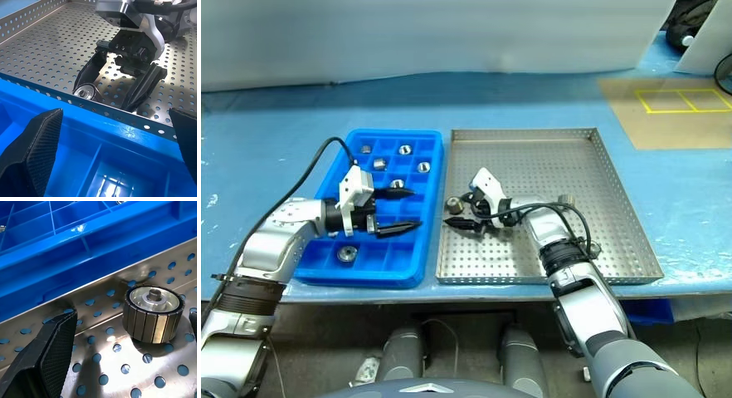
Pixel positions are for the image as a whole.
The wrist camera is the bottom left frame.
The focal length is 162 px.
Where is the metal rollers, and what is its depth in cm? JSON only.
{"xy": [153, 313], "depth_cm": 8.5}
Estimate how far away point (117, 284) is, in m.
0.103
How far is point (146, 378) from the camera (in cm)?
9.2
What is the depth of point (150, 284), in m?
0.112
